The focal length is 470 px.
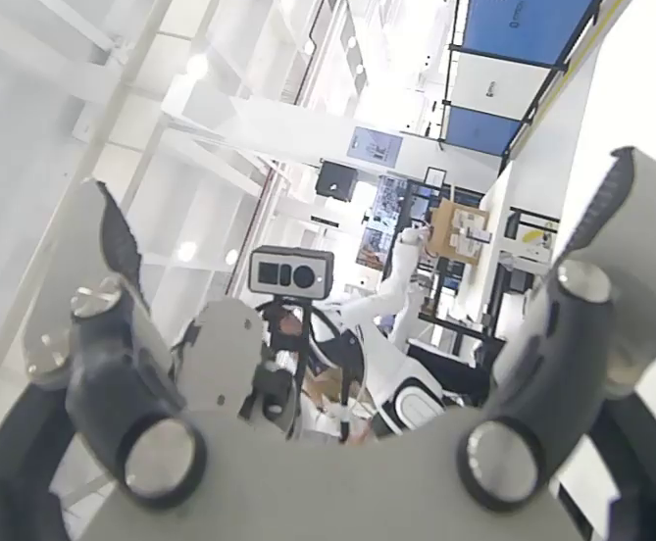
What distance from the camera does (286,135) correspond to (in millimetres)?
6477

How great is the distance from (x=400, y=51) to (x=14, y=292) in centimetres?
744.4

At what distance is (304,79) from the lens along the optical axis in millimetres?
8554

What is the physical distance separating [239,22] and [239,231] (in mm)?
3981

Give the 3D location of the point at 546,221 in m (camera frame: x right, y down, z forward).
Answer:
(1.443, -0.337, 2.804)

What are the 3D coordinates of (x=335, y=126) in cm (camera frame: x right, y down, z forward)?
(18.2, -214.9, 619.9)

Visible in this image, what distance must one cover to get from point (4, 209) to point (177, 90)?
9.189ft

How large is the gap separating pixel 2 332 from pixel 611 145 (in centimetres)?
765.1

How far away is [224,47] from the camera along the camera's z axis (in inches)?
278.33

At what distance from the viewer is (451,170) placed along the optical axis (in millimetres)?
5753

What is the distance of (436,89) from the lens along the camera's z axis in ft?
24.941

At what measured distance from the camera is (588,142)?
584mm

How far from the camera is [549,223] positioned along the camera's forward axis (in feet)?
8.721

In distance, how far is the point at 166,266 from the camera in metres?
7.900

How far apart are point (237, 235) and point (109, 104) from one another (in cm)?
349.9

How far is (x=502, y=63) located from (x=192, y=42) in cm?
460.5

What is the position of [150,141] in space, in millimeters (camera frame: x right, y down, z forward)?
(-2554, -1933, 6313)

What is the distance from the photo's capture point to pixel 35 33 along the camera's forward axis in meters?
5.387
